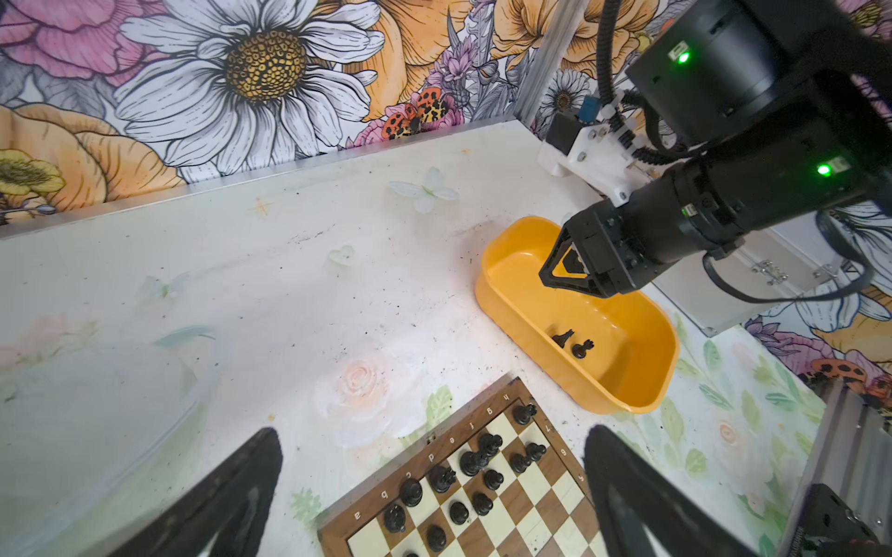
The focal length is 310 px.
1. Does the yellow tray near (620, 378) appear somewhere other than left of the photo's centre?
yes
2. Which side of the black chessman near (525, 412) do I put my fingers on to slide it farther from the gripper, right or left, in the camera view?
left
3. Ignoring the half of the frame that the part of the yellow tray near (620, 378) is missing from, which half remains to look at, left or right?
right
